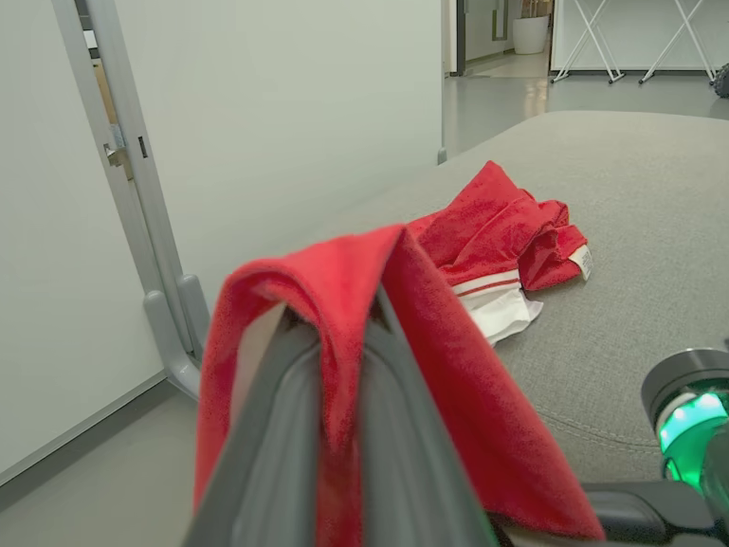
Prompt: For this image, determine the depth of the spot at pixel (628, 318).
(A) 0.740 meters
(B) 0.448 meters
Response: B

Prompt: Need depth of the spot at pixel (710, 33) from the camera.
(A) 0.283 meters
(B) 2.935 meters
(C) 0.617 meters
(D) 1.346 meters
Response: B

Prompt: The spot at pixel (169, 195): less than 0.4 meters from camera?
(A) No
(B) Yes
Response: A

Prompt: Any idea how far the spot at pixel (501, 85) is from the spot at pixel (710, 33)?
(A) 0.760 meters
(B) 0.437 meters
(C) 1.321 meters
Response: C

